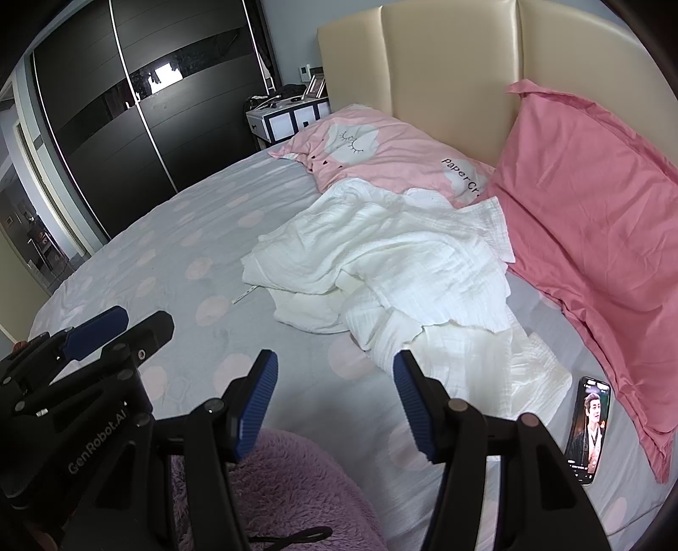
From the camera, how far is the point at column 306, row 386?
Around 34.6 cm.

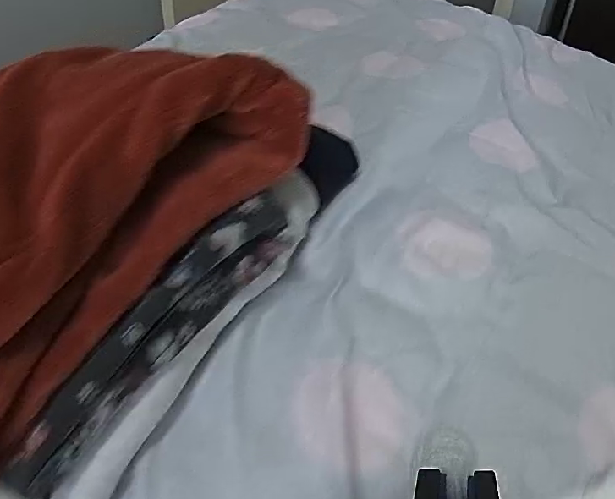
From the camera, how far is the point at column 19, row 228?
Around 23.1 cm.

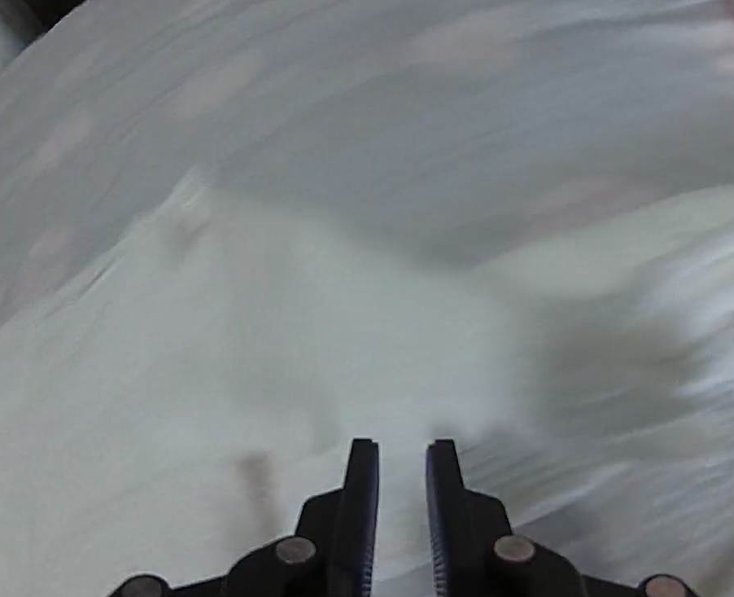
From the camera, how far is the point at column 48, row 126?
Around 34.4 cm.

